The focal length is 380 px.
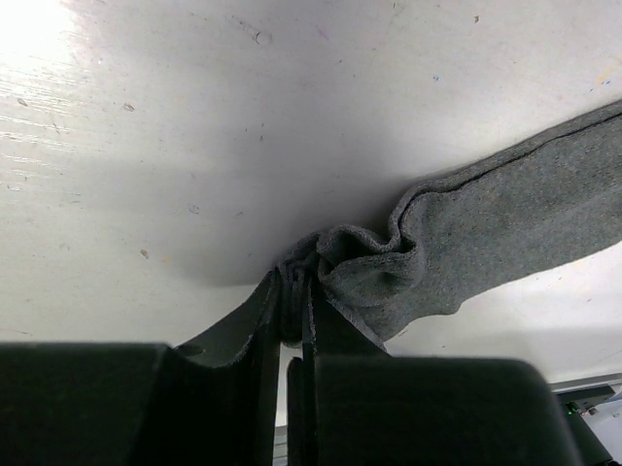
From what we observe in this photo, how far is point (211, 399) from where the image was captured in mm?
42

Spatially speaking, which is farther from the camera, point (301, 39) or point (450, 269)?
point (450, 269)

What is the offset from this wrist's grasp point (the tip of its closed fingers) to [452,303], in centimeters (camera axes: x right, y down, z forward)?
(7.8, 1.7, 4.2)

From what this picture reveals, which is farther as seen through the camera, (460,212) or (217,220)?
(460,212)

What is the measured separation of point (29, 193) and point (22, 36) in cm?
4.1

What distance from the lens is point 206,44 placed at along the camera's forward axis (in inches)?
3.44

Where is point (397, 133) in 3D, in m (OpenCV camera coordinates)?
(0.028, -0.032, 0.120)

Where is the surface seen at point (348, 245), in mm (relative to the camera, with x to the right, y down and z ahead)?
(15, 4, 144)

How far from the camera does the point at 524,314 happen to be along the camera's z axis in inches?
9.62

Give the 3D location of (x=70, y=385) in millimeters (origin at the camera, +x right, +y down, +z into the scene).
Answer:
(-20, 13, 32)

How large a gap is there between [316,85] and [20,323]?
0.130 metres

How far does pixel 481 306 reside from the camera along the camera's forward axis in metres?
0.220

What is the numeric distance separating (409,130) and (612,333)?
0.332 m

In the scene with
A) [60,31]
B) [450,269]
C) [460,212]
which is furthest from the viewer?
[450,269]

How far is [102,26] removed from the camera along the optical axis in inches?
3.14

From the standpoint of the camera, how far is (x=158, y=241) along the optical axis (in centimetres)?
12.4

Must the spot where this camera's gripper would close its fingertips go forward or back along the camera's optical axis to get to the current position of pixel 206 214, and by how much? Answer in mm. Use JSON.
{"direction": "back", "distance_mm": 28}

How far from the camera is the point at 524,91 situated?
121mm

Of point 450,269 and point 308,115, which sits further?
point 450,269

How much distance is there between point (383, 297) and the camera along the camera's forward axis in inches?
6.50

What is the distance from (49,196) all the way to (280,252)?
0.075 metres

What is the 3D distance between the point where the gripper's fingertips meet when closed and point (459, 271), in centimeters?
7.7

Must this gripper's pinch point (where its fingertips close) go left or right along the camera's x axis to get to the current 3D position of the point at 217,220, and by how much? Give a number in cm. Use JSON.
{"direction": "left", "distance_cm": 2.4}

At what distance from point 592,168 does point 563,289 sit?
0.116m

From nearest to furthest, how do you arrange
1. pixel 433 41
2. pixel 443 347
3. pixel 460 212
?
pixel 433 41
pixel 460 212
pixel 443 347

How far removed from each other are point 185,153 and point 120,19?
3.5cm

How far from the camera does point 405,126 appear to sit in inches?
4.67
